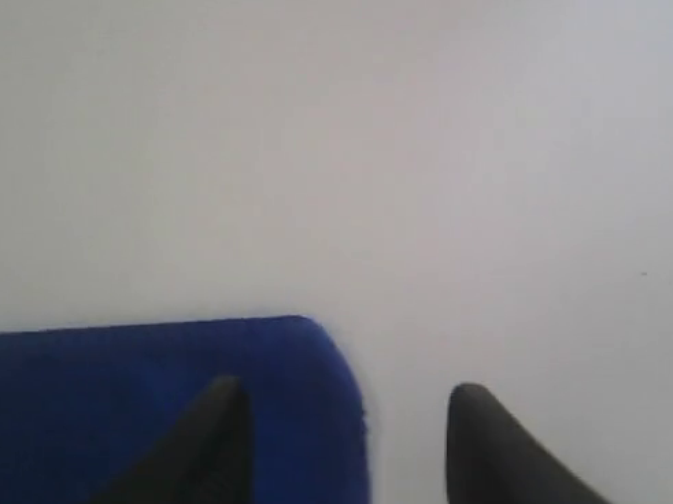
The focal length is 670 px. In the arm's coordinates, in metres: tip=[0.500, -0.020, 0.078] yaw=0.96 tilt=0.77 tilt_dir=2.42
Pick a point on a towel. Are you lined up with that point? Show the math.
Towel: at (78, 392)
Spot straight below the gripper: (312, 469)
Error right in the image ≈ -0.063 m
Error up in the image ≈ 0.018 m
Image right, in the arm's axes = (cos(yaw), sin(yaw)) = (cos(0.96), sin(0.96)) = (0.574, 0.819)
Image up, in the arm's axes = (-sin(yaw), cos(yaw)) = (-0.819, 0.574)
Move = error right · image right + error up · image up = -0.063 · (0.574, 0.819) + 0.018 · (-0.819, 0.574) = (-0.051, -0.041) m
Target = tip + move = (0.500, -0.020) + (-0.051, -0.041) = (0.449, -0.061) m
Distance to move = √((-0.051)² + (-0.041)²) = 0.065 m
Lined up (within 0.02 m)? 0.065 ≥ 0.02, so no
